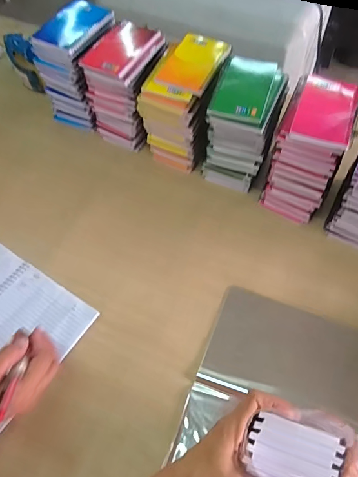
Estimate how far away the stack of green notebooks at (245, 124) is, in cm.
65.0
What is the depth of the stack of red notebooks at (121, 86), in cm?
71.0
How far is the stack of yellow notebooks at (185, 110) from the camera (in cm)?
69.1
